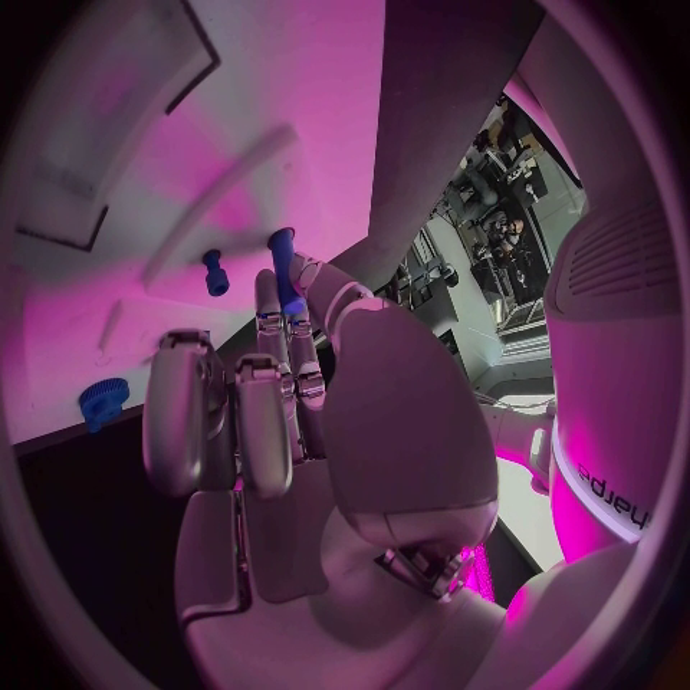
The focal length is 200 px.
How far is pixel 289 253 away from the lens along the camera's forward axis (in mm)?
122

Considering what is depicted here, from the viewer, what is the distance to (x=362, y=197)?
152mm

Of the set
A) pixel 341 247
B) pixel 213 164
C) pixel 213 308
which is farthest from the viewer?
pixel 341 247

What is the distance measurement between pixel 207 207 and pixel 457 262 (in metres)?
3.355

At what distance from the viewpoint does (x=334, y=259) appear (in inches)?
9.43

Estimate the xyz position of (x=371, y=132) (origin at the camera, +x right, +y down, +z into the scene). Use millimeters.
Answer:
(20, -105, 92)

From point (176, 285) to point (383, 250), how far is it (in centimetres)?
31.4

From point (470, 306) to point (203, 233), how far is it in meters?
3.495

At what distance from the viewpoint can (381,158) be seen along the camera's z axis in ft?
0.391

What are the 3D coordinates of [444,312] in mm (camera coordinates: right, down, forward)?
(826, -199, 1380)

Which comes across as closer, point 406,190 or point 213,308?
point 213,308

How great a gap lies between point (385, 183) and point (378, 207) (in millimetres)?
35

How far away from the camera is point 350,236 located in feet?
0.674

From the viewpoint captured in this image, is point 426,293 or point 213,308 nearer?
point 213,308

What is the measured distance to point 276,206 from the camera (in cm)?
10.0

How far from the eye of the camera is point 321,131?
7.6 centimetres

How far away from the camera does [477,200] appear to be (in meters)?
1.774

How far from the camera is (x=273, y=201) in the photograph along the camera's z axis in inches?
3.76

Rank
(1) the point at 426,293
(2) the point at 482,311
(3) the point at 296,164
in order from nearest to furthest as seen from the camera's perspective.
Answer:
(3) the point at 296,164 < (1) the point at 426,293 < (2) the point at 482,311

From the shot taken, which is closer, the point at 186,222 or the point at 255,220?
the point at 186,222

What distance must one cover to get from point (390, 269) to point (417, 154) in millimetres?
366

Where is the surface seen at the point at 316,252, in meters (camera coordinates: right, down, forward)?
(-0.023, -0.076, 0.189)

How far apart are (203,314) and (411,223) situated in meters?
0.302
